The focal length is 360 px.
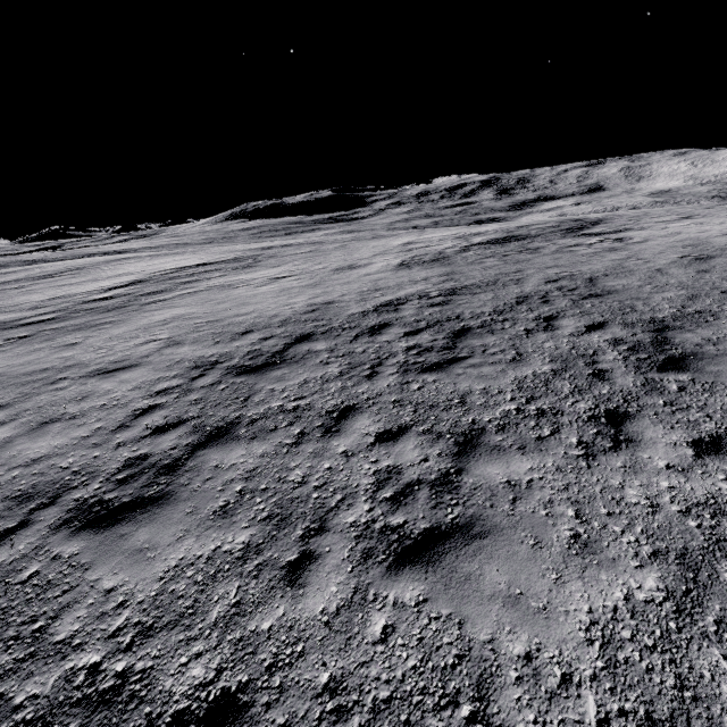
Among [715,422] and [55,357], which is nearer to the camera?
[715,422]

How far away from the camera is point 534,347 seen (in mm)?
7684

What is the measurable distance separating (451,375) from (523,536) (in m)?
3.58

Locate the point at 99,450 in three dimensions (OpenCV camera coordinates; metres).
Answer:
(-4.54, 1.49, 6.25)

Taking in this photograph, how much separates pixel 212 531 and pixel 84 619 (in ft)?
4.40

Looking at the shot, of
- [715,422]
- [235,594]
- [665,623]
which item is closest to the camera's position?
[665,623]

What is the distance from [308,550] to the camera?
4.00 m

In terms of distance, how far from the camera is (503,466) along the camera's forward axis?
4.75 m

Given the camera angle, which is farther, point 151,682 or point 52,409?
point 52,409

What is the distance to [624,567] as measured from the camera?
3422 millimetres

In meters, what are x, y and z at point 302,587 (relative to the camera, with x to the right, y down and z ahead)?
(-0.61, 2.24, 3.63)

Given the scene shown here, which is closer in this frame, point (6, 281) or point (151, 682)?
point (151, 682)

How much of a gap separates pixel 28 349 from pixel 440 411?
14177 mm

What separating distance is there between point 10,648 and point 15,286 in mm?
36777

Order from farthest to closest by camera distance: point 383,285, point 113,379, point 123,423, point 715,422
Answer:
point 383,285 > point 113,379 > point 123,423 > point 715,422

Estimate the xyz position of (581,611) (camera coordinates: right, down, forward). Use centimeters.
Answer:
(188, 214, 313)

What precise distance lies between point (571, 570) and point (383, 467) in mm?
2370

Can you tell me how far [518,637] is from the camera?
9.91ft

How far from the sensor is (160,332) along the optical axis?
473 inches

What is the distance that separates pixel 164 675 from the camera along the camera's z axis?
3.10 m

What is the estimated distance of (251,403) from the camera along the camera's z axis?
275 inches

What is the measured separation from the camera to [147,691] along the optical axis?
9.89 feet

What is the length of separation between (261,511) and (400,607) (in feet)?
6.76
